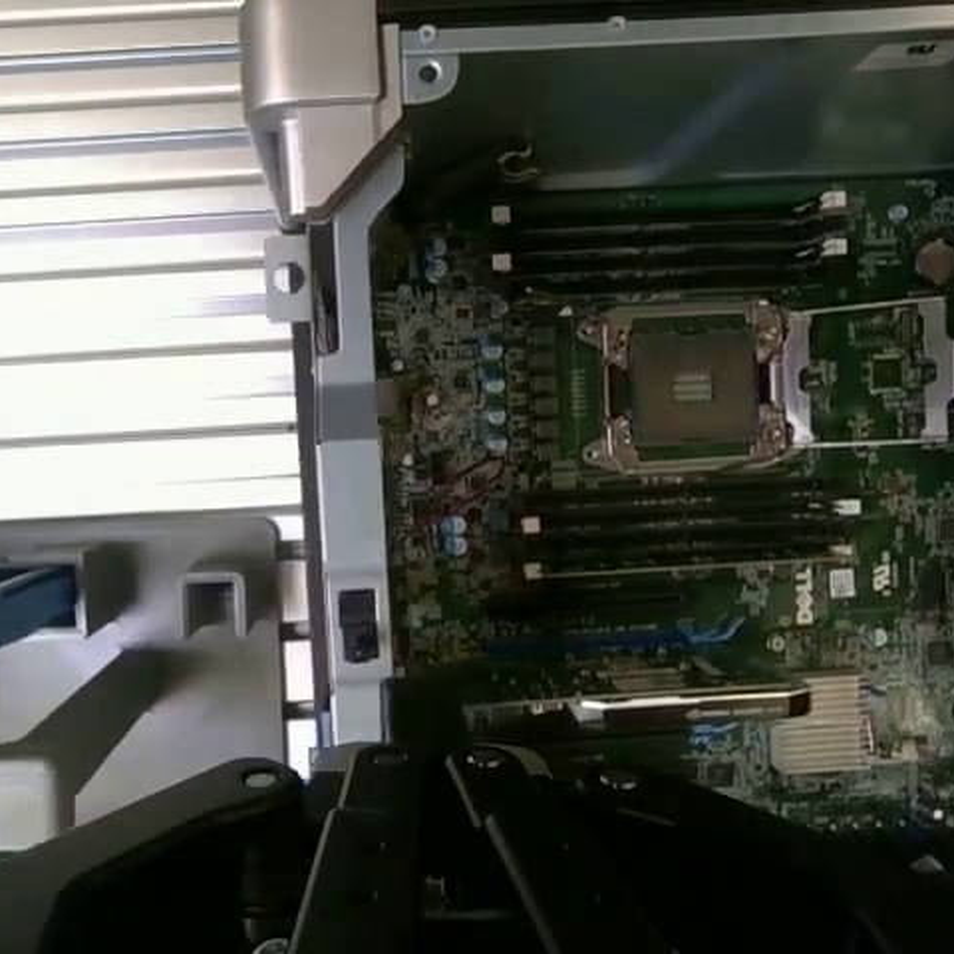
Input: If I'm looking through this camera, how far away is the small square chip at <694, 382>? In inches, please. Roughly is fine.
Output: 14 in
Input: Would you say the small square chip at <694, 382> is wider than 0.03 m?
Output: yes
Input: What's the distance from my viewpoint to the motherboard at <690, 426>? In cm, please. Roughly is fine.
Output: 36 cm
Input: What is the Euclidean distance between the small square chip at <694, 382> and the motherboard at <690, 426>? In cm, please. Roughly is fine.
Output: 2 cm
